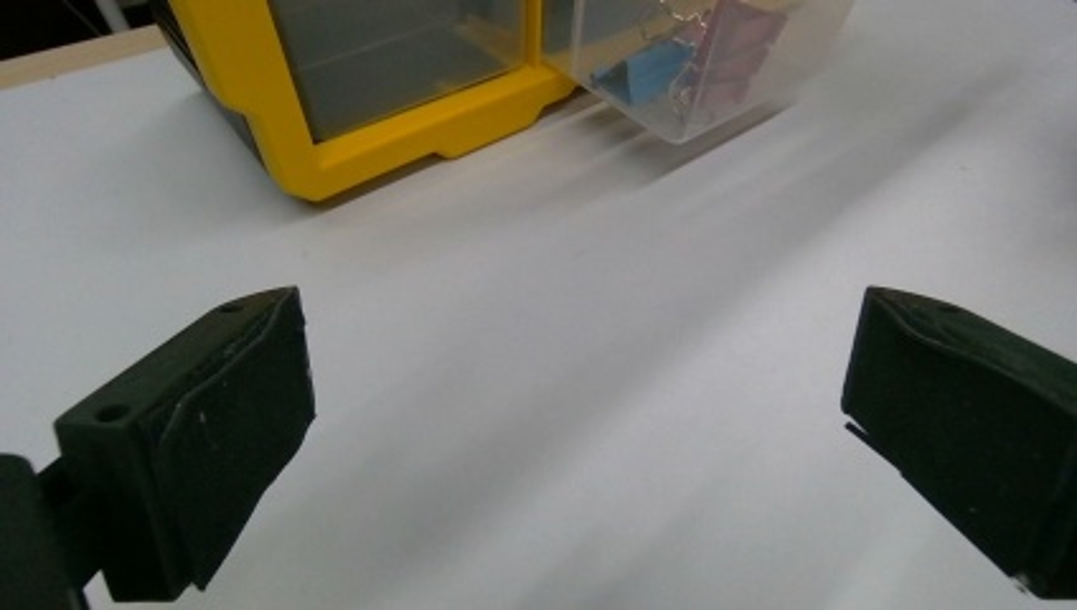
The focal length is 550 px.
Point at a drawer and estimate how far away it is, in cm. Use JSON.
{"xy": [697, 62], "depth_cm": 20.8}
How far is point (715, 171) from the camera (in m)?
0.257
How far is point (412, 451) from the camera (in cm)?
15.8
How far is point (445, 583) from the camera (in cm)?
13.5
